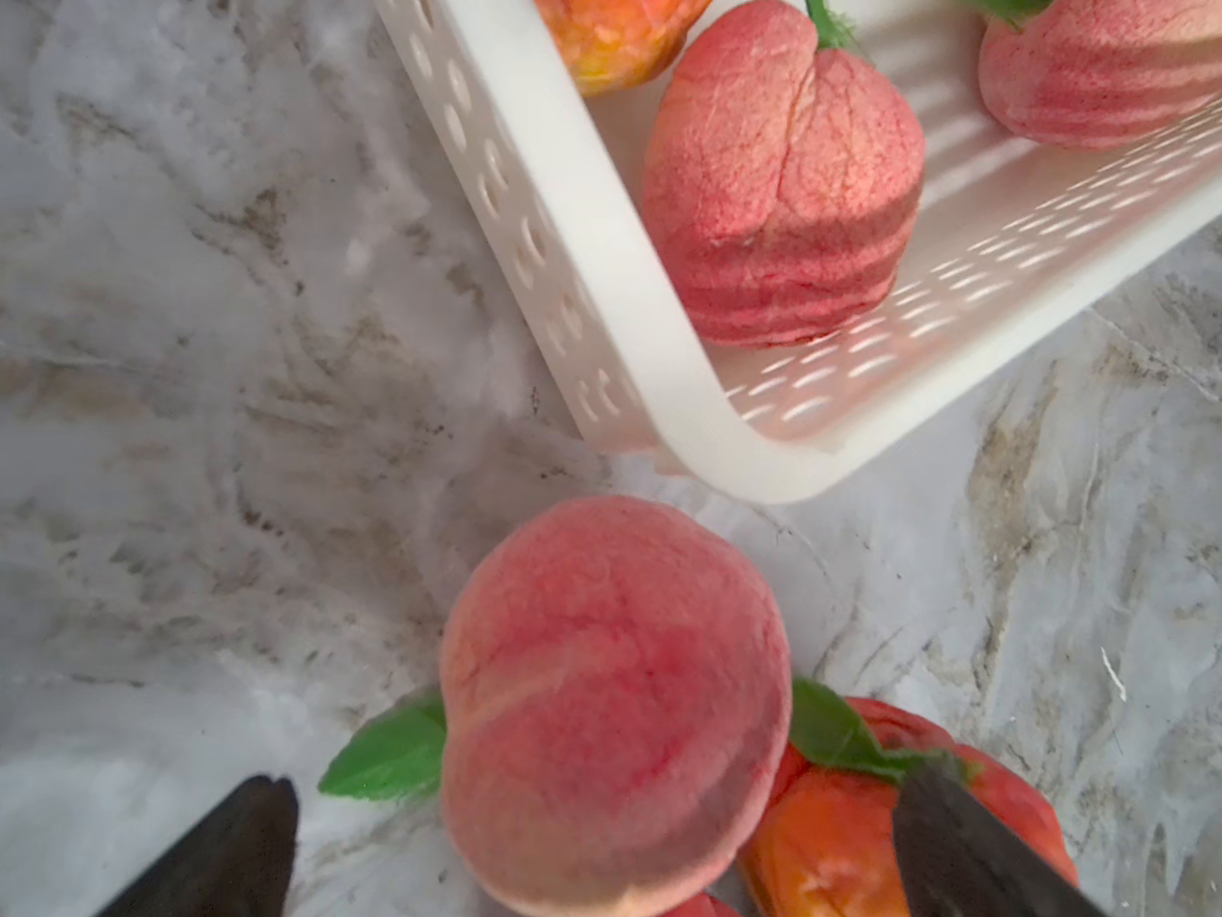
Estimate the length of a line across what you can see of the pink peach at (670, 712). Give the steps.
Real size ~ 5.6 cm
Opposite edges: (447, 714), (791, 711)
Size in pixels = sqrt((791 - 447)**2 + (714 - 711)**2) = 344 px
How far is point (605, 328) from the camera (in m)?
0.081
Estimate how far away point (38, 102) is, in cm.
13.5
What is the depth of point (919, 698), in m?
0.189
